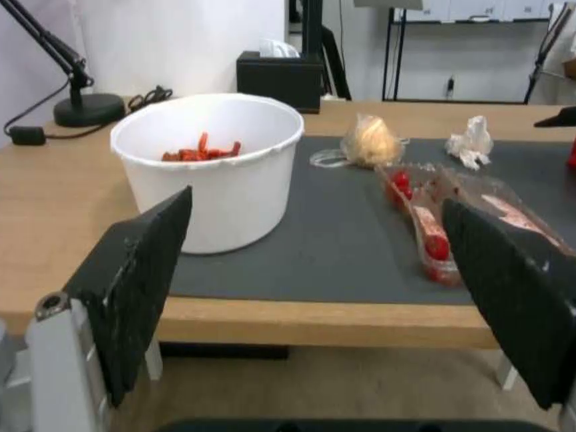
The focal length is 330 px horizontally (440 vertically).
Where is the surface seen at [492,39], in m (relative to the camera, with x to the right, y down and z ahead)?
(1.859, -1.201, 2.880)

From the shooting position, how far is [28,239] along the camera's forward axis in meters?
0.397

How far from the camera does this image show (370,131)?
0.526 m

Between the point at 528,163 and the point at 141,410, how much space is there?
1.230 metres

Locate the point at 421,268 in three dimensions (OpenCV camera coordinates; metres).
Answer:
(0.147, 0.043, 0.356)

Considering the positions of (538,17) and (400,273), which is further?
(538,17)

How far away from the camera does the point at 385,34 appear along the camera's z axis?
2.868 meters

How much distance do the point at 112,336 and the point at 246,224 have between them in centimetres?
28.3

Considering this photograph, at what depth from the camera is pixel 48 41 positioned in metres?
0.670

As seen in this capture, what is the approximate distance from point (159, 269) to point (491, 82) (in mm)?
3655

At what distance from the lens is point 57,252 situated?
377mm

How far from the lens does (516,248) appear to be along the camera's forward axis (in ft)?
0.287

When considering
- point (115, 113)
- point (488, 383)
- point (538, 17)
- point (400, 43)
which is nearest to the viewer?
point (115, 113)

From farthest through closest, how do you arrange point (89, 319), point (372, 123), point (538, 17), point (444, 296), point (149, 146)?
point (538, 17) → point (372, 123) → point (149, 146) → point (444, 296) → point (89, 319)

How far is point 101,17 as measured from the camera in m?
0.819

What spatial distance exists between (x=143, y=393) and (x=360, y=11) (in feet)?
8.862

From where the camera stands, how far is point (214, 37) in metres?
0.833

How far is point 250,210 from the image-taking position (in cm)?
35.5

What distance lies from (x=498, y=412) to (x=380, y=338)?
1125 mm

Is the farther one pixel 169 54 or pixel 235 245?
pixel 169 54

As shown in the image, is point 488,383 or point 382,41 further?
point 382,41

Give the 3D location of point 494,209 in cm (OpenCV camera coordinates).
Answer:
(27.0, -0.7, 42.0)

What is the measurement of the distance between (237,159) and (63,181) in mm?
362
